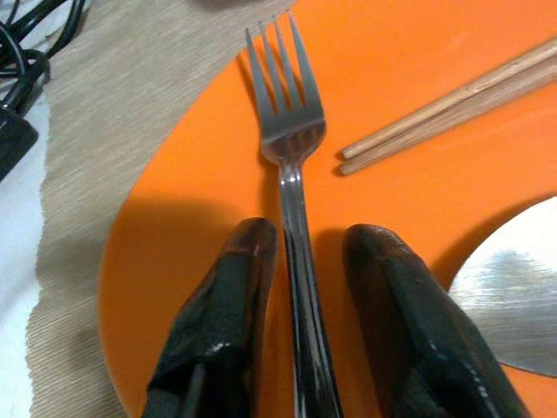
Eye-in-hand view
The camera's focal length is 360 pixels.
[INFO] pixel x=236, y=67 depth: 0.155 m
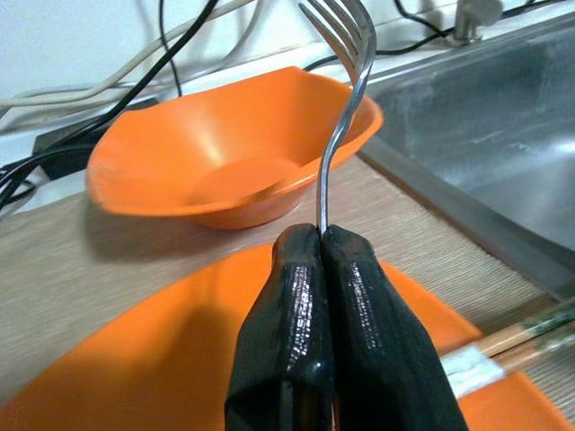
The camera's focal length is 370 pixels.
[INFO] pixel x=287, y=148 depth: 0.303 m
